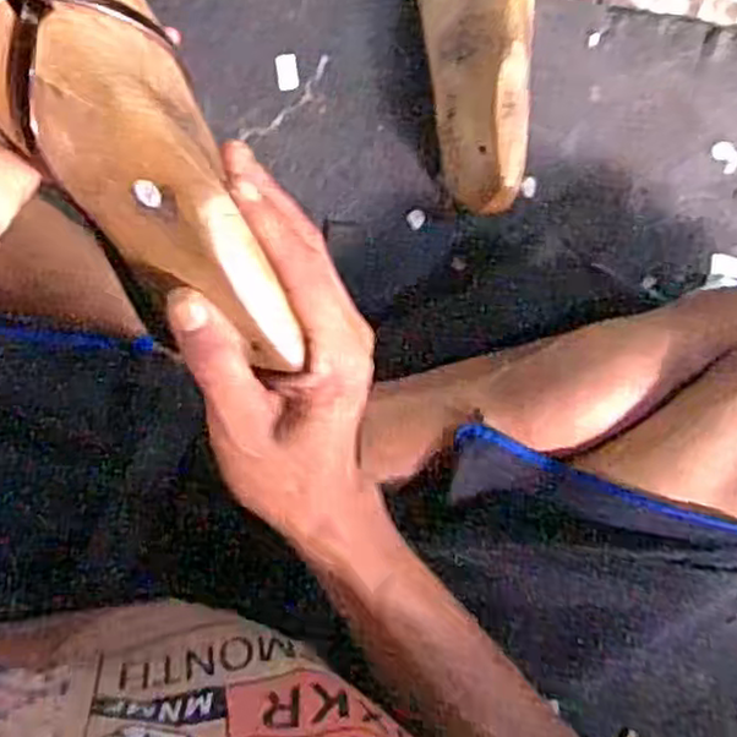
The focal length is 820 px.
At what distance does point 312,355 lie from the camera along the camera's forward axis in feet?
1.130

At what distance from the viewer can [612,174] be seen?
594 millimetres

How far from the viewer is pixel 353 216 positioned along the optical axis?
0.590 m

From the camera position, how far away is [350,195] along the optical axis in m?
0.585

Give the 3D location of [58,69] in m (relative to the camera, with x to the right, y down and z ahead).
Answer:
(-0.120, -0.116, 0.289)

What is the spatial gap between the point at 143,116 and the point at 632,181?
0.410m

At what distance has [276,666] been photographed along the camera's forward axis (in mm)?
402

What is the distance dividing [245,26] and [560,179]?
253 millimetres

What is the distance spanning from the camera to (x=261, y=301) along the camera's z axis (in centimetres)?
32.8

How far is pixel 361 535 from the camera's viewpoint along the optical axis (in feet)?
1.328

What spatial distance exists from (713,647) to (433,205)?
0.372 meters

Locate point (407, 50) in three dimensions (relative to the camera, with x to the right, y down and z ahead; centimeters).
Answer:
(2.7, -23.1, 56.1)

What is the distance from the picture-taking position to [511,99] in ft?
1.666

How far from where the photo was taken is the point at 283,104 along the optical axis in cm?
56.1

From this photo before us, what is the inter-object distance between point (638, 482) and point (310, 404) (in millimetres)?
229

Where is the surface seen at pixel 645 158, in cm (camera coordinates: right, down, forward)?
(19.7, -15.7, 59.2)
